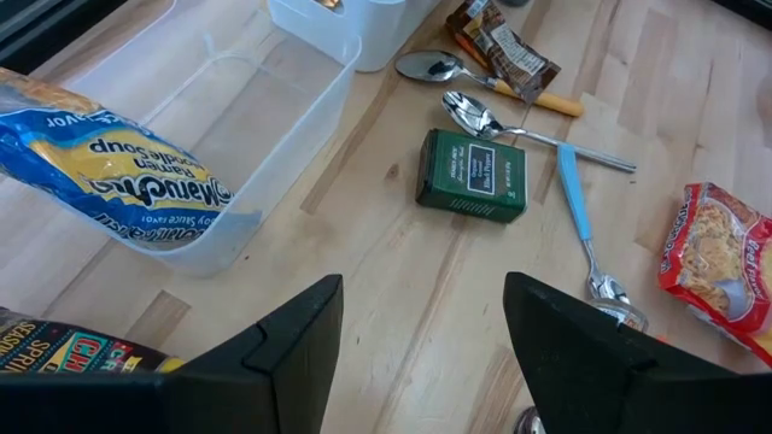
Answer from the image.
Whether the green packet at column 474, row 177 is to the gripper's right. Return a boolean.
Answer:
True
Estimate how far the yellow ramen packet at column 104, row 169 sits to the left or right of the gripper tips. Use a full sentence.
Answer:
Measured left/right from the fingertips, the yellow ramen packet at column 104, row 169 sits 14.5 centimeters to the left.
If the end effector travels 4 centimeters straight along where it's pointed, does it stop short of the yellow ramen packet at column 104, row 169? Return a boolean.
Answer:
True
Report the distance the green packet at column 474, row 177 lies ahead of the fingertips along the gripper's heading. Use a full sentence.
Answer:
The fingertips would come level with the green packet at column 474, row 177 after a forward move of 19.7 centimeters.
